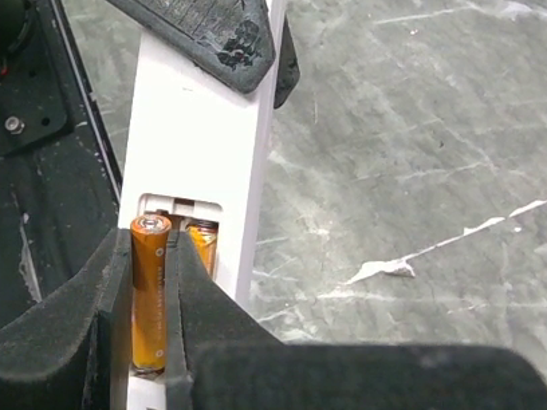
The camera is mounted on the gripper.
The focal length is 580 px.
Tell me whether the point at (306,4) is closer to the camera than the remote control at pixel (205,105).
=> No.
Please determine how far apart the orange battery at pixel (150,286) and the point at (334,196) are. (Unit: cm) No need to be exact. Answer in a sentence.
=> A string stretched from the orange battery at pixel (150,286) to the point at (334,196) would measure 26 centimeters.
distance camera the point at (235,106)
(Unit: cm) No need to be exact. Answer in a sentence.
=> The photo places the point at (235,106) at a depth of 15 centimeters.
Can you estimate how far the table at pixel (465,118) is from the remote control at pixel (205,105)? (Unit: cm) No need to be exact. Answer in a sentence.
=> In the real scene, the remote control at pixel (205,105) and the table at pixel (465,118) are separated by 25 centimeters, point to point.
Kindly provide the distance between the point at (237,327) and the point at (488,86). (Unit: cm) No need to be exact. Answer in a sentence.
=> The Euclidean distance from the point at (237,327) to the point at (488,86) measures 32 centimeters.
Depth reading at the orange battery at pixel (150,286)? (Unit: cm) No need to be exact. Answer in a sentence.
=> The orange battery at pixel (150,286) is at a depth of 10 centimeters.
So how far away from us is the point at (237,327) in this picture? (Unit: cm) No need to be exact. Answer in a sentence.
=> In camera coordinates, the point at (237,327) has a depth of 9 centimeters.
